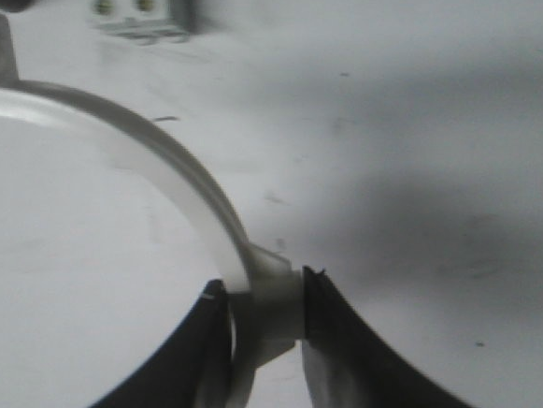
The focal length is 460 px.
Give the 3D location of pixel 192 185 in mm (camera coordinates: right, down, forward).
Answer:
(-17, -4, 99)

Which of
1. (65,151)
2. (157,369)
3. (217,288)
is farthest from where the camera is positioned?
(65,151)

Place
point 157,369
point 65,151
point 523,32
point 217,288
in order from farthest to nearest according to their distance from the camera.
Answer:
point 65,151
point 523,32
point 217,288
point 157,369

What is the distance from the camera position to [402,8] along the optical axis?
22.4 centimetres

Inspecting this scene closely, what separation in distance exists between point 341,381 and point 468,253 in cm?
18.6

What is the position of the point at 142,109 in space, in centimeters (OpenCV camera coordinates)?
(-6.8, -4.9, 23.9)

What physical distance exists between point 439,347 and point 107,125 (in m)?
0.22

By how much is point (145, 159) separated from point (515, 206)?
203 millimetres

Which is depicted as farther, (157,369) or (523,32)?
(523,32)

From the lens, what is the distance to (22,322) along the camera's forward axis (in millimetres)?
260

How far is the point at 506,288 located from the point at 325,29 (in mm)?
160

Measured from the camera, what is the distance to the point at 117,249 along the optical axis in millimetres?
251

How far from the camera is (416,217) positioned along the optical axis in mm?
238

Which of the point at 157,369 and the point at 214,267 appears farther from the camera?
the point at 214,267

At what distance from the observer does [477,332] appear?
246 mm

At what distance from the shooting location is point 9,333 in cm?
26.2

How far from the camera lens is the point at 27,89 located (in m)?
0.10

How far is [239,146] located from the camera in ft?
0.79

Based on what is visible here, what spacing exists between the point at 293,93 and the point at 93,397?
0.663 feet

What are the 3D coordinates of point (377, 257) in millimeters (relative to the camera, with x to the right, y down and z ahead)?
(55, 28, 243)

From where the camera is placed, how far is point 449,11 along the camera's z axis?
8.80 inches

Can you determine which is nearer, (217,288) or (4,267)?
(217,288)

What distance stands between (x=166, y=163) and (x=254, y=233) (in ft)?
0.49
